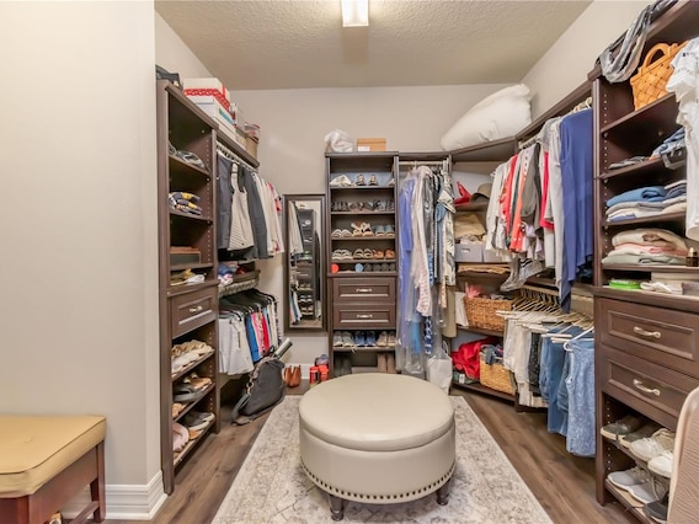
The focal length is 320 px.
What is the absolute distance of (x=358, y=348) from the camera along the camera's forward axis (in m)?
2.84

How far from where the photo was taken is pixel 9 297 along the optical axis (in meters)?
1.45

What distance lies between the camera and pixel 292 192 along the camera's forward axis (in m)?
3.13

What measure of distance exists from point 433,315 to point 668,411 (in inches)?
64.7

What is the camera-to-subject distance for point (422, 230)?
8.64 ft

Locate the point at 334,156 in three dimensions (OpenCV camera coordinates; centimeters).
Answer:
(-13, -90, 279)

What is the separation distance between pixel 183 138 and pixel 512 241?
86.1 inches

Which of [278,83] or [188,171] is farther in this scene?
[278,83]

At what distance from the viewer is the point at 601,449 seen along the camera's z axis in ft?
4.86

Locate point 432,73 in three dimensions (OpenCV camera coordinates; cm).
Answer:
(72, -164, 282)

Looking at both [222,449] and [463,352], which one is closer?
[222,449]

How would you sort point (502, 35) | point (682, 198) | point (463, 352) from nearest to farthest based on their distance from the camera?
point (682, 198)
point (502, 35)
point (463, 352)

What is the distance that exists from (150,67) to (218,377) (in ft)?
5.84

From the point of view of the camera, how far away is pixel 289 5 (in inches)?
79.5

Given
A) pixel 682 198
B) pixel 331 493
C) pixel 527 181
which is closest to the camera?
pixel 682 198

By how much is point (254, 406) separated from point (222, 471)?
0.60 metres

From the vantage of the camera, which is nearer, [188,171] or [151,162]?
[151,162]

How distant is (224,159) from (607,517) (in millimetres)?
2764

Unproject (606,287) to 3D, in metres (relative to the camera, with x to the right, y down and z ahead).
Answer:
(1.16, 0.11, 1.46)

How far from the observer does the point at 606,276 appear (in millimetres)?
1533

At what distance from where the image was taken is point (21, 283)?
1447mm

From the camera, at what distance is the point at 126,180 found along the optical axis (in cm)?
142

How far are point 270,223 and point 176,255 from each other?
95 centimetres
